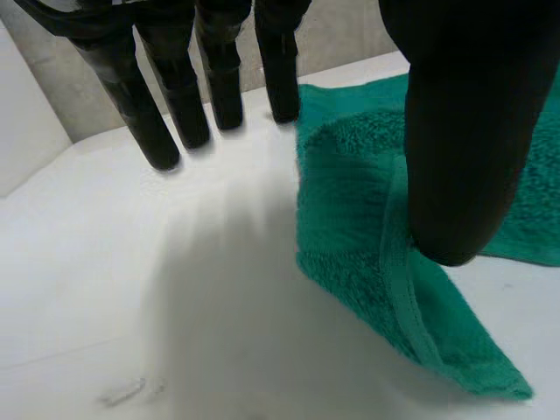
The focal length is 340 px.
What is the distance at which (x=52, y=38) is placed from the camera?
1.828 ft

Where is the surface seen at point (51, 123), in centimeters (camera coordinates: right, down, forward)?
(-38.7, -15.0, 57.4)

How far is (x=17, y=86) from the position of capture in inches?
20.56

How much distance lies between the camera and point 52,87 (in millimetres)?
592

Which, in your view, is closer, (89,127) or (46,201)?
(46,201)

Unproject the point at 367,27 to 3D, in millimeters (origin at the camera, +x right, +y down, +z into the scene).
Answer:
(154, -327, 602)

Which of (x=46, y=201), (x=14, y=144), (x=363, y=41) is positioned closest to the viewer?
(x=46, y=201)

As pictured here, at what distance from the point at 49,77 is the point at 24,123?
0.119m

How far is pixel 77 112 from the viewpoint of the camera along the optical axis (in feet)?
2.019

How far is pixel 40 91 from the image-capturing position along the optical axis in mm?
569

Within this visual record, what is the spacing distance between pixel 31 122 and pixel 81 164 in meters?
0.151

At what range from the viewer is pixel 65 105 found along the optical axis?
0.607 m

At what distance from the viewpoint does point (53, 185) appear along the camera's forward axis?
0.421 m

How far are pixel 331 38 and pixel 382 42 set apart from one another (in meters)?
0.096

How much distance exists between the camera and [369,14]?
0.592 m

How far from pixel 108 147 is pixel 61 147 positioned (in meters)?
0.137

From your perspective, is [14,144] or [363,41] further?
[363,41]

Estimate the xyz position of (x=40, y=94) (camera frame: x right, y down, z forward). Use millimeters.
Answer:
(-400, -198, 566)

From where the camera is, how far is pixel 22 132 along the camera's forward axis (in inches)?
19.95

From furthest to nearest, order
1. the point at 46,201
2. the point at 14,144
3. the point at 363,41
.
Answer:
1. the point at 363,41
2. the point at 14,144
3. the point at 46,201

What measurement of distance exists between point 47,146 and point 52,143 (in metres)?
0.016

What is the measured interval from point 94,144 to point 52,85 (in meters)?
0.152
